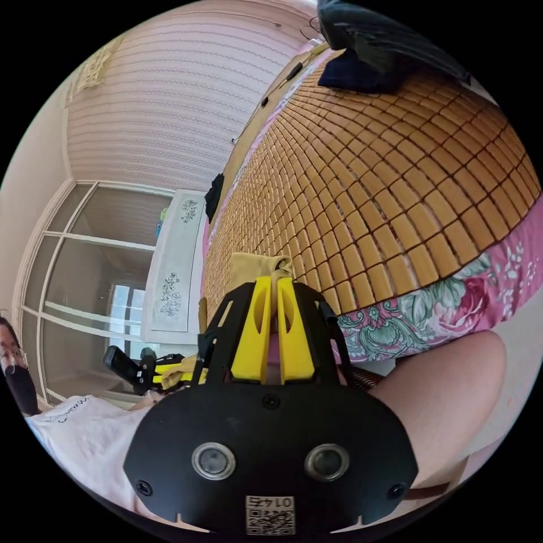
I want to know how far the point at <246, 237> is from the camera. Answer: Approximately 0.527 m.
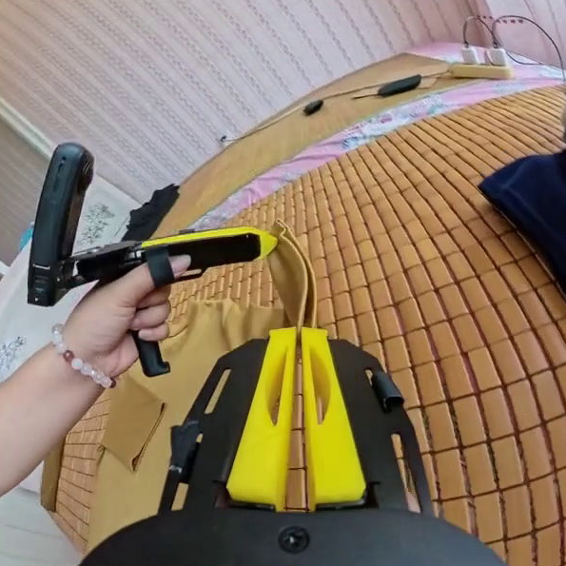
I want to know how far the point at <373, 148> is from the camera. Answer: Approximately 0.508 m.
